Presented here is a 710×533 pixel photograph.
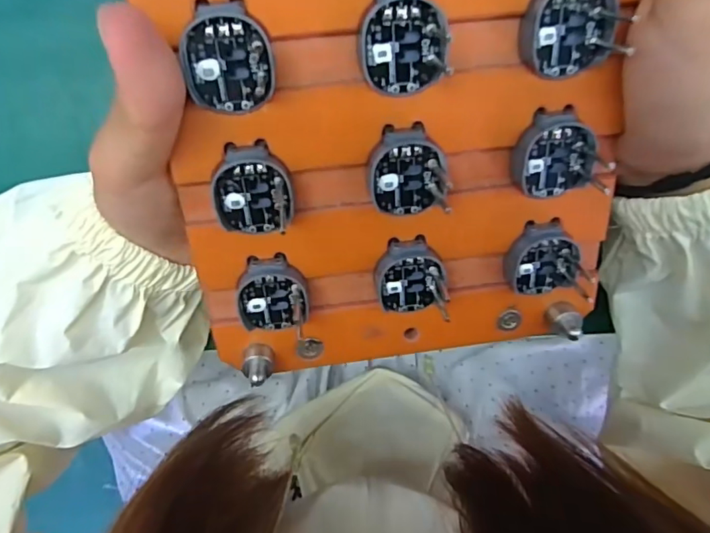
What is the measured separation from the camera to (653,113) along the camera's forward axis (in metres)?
0.158

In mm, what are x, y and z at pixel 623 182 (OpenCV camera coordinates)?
(99, -31, 193)

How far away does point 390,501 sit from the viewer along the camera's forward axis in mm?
283

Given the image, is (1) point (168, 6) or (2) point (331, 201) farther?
(2) point (331, 201)

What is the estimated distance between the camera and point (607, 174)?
18.5cm

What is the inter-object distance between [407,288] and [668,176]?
0.097 m

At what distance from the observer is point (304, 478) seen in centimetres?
38.1

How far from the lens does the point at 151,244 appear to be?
7.82 inches

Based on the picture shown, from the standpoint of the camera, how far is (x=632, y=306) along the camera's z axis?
0.239 metres

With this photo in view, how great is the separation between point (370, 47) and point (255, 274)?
83 mm

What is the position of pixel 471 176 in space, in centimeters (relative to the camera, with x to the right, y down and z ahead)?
(4.0, -3.1, 18.1)

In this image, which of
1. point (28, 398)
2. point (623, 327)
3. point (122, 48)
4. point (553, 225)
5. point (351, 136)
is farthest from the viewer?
point (623, 327)

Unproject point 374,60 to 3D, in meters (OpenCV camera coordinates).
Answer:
(0.006, -0.061, 0.154)

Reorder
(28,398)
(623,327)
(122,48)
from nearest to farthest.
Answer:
(122,48) < (28,398) < (623,327)

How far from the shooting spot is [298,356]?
0.672 feet

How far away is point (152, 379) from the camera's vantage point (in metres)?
0.269

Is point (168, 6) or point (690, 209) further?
point (690, 209)

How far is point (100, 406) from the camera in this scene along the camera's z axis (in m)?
0.246

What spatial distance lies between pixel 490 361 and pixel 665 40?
34.9 cm

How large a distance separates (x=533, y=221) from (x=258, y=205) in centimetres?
9.9

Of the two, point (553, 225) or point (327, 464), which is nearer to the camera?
point (553, 225)

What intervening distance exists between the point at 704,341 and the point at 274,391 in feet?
0.995

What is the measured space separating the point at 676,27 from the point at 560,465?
0.658 ft
